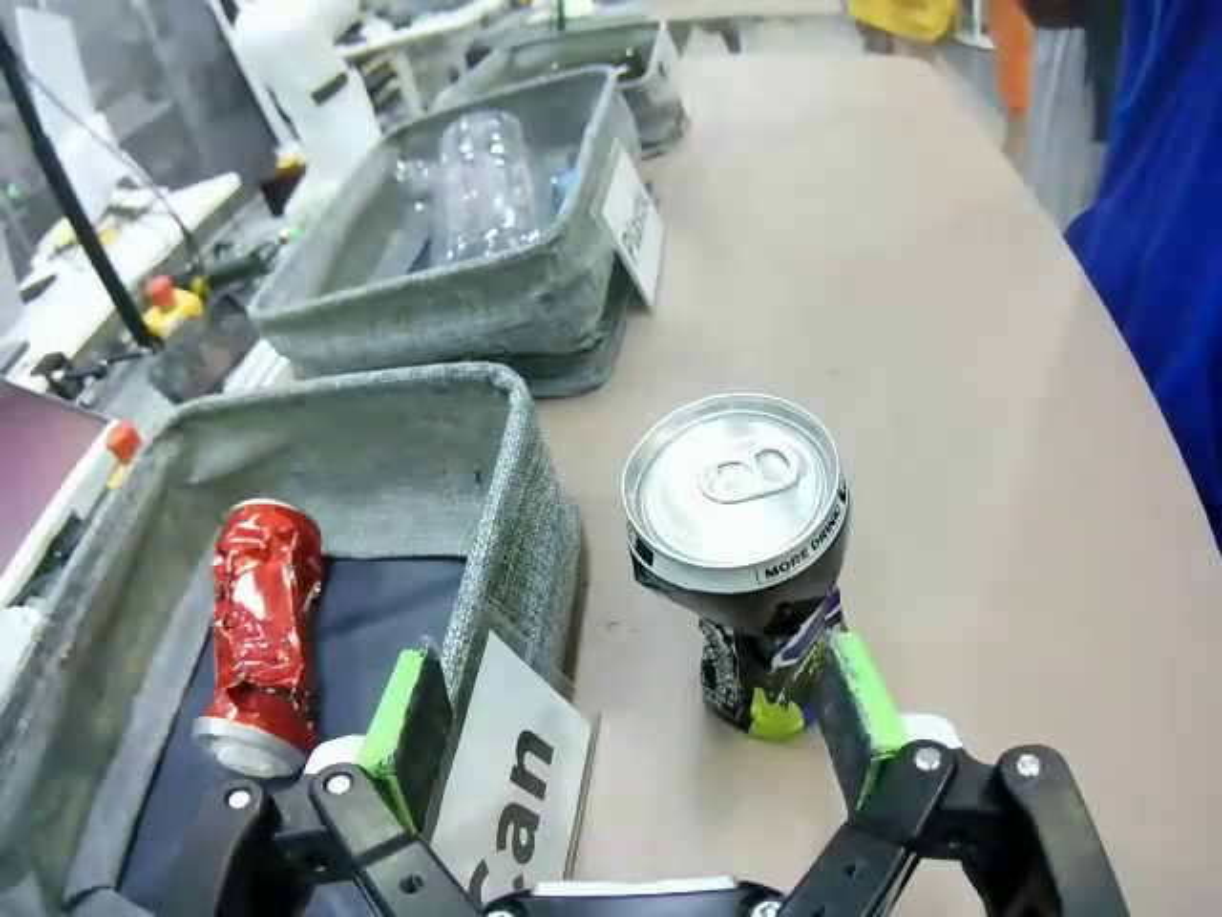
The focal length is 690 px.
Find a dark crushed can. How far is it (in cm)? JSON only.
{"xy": [736, 488], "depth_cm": 16.7}
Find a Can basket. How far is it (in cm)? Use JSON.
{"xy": [413, 463], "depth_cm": 33.3}
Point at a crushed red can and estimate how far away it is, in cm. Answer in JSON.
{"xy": [256, 726], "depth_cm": 22.9}
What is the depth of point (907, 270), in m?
0.438
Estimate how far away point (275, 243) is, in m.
0.898
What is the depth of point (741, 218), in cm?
51.6
